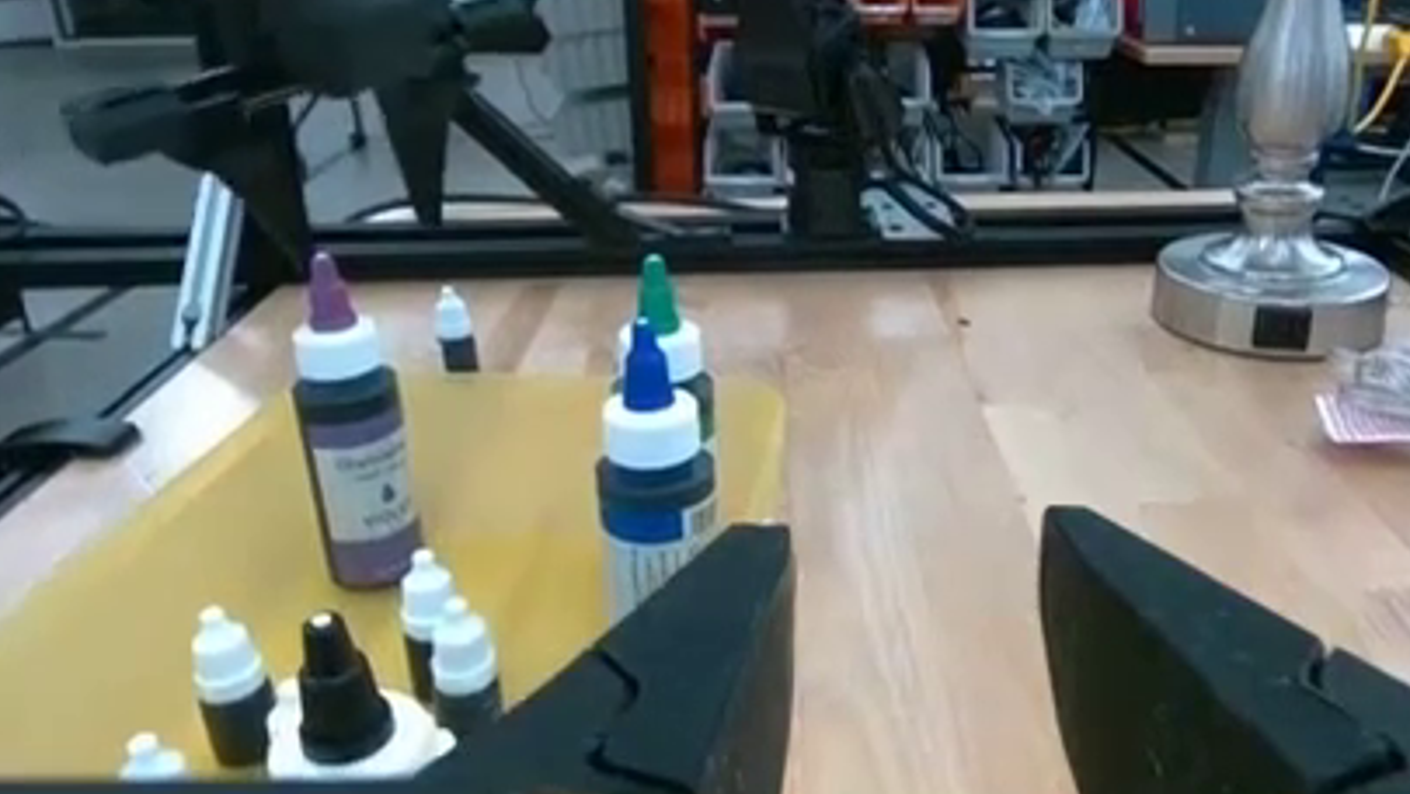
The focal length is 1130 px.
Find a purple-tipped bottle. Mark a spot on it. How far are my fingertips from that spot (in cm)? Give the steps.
Where the fingertips would meet: at (920, 548), depth: about 10.9 cm
Purple-tipped bottle: at (342, 381), depth: about 37.3 cm
Ahead = object depth - fingertip depth = 37.3 - 10.9 = 26.4 cm
Right of the fingertips: about -16.6 cm
Down from the fingertips: about -1.0 cm
Total distance = sqrt(ahead^2 + right^2 + down^2) = sqrt(26.4^2 + (-16.6)^2 + (-1.0)^2) = 31.2 cm
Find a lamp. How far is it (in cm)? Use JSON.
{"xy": [1265, 294], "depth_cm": 59.1}
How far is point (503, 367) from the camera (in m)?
0.597
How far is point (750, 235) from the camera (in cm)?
76.3
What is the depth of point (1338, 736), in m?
0.063
